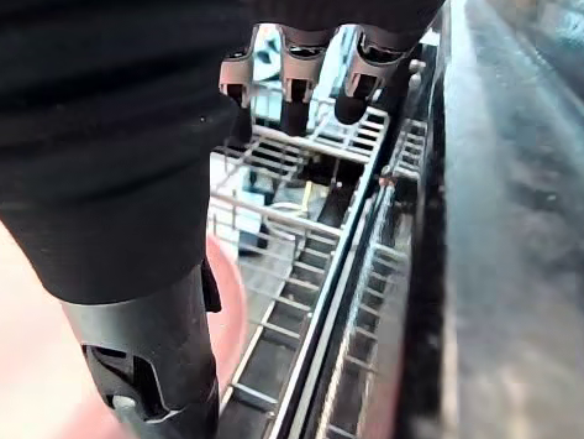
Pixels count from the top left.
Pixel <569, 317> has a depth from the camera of 9.6 cm.
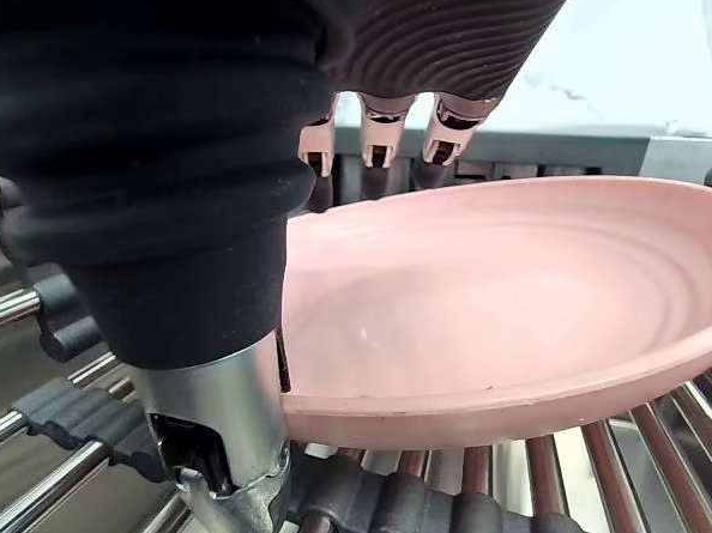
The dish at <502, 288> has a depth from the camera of 18.1 cm.
